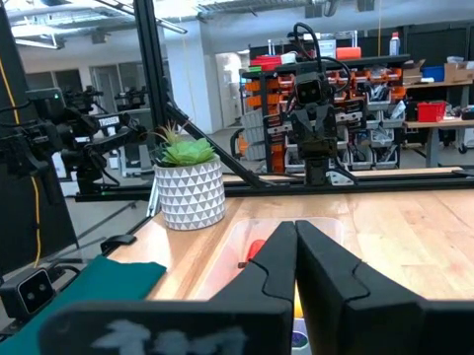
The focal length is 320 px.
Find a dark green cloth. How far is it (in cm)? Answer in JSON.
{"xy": [110, 281], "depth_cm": 44.4}
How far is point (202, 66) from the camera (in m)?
5.29
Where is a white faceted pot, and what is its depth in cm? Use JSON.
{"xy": [189, 183], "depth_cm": 59.9}
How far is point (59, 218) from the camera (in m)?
2.44
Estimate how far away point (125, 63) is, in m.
4.91
